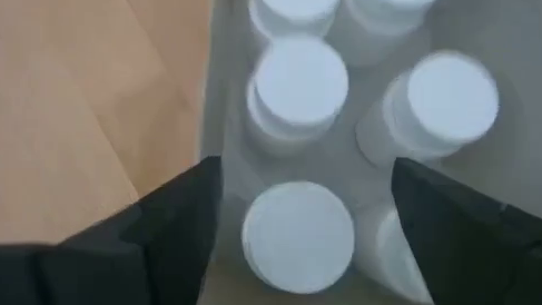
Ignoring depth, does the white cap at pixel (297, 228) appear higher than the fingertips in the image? No.
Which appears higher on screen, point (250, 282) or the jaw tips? In the photo, the jaw tips appear higher than point (250, 282).
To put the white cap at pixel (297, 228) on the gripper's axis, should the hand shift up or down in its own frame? The gripper should go down.
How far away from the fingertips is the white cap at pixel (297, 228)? Something like 2.6 cm.
